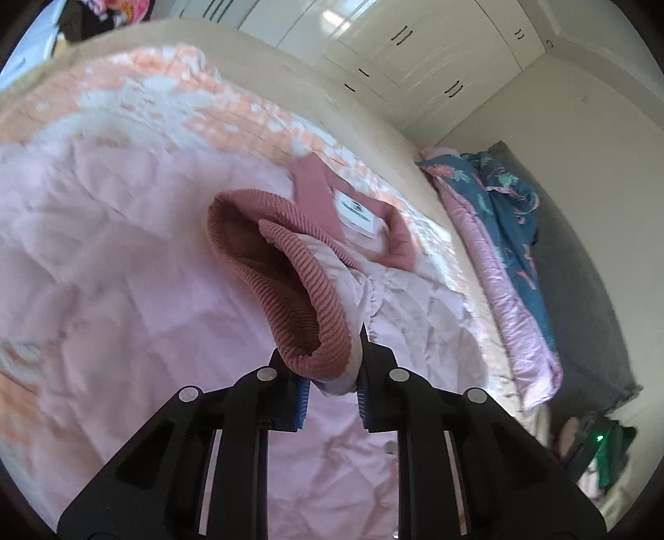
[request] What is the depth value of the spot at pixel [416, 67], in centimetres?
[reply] around 181 cm
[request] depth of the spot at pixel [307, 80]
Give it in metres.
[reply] around 0.85 m
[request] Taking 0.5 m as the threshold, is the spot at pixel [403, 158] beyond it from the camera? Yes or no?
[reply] yes
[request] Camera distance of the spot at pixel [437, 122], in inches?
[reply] around 91 in
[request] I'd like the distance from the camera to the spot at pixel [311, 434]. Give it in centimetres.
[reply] around 16 cm
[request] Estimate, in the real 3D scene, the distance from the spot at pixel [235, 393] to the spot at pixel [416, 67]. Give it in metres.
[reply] around 2.72 m
